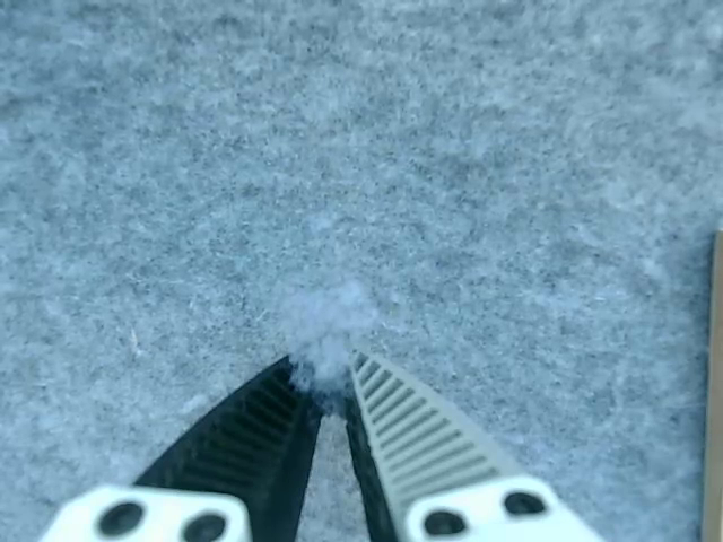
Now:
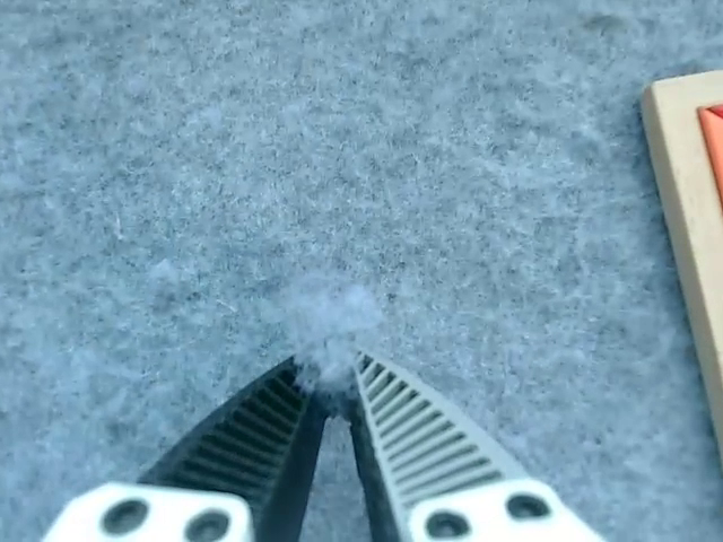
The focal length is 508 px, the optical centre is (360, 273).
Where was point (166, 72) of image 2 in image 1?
[165, 160]
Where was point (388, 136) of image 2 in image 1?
[429, 256]
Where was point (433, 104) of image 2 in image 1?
[482, 222]
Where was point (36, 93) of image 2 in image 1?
[7, 174]
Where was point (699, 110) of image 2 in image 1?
out of view
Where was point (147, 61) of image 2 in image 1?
[139, 143]
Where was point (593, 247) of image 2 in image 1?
[629, 384]
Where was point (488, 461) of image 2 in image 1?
on the gripper
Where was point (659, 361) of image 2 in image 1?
[666, 485]
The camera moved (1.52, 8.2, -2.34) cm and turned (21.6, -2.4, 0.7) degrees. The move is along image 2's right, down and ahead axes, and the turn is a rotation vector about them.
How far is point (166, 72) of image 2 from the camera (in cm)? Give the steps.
Match in image 1: (165, 160)
Lens distortion: small
With the camera's turn undone = (165, 160) rotated by (-21.6, 2.4, -0.7) degrees = (191, 356)
Disparity in y = 356 - 72 = 284 px
Pixels from centre = 356 - 273 = 83 px
Depth = (focal length × move down - pixels from centre × move ahead) / disparity = (508 × 8.2 - 83 × (-2.34)) / 284 = (4165.6 - (-194.22)) / 284 = 4359.82 / 284 = 15.4 cm
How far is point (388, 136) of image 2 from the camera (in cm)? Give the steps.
Match in image 1: (429, 256)
Lens distortion: small
With the camera's turn undone = (429, 256) rotated by (-21.6, 2.4, -0.7) degrees = (457, 454)
Disparity in y = 454 - 136 = 318 px
Pixels from centre = 454 - 273 = 181 px
Depth = (focal length × move down - pixels from centre × move ahead) / disparity = (508 × 8.2 - 181 × (-2.34)) / 318 = (4165.6 - (-423.54)) / 318 = 4589.14 / 318 = 14.4 cm
